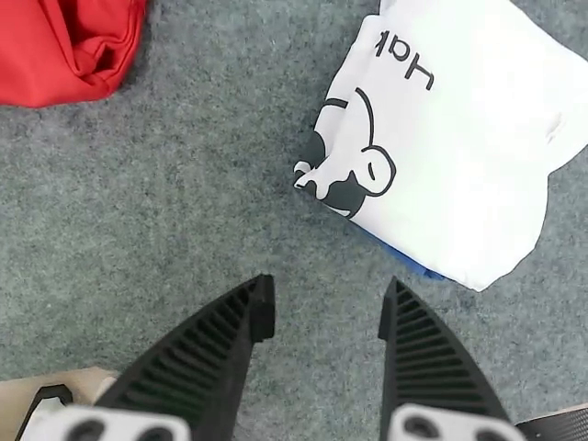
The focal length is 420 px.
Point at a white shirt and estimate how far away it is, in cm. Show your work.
Pixel: (459, 138)
Edges: (337, 72), (547, 180)
Size in pixels = √((547 - 337)² + (180 - 72)²) = 236 px
True size ≈ 13.9 cm
Depth = focal length × true size / size in pixels = 420 × 13.9 / 236 = 24.7 cm
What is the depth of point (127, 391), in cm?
8.2
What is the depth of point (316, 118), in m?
0.265
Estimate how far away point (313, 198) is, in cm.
27.1
